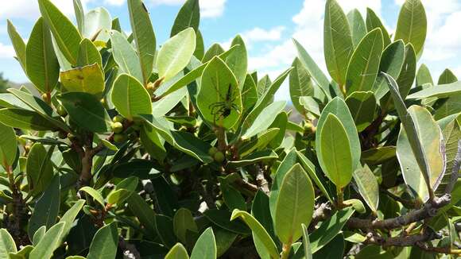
Question: How long do you think the glossy green leaf at (x=428, y=148) is? Measure in centimeters.
Answer: 8.2 centimetres

Question: narrower than 3 centimetres, the glossy green leaf at (x=428, y=148)?
Answer: nope

Question: how far is it the glossy green leaf at (x=428, y=148) to the green leaf at (x=409, y=130)
Measure in centimeters.
Answer: 4.9 centimetres

Question: In this picture, how far from the camera is the green leaf at (x=409, y=130)? Measure in centimeters.
Answer: 56.4 centimetres

Question: depth of the brown stem at (x=402, y=219)
Measure in centimeters.
Answer: 60.6 centimetres

Question: The glossy green leaf at (x=428, y=148) is how far from the camera? Measure in centimeters.
Answer: 60.3 centimetres

Question: Estimate how far the brown stem at (x=402, y=219) lies from the spider at (x=224, y=105) in the physical scene. Measure in centimeters.
Answer: 19.3 centimetres

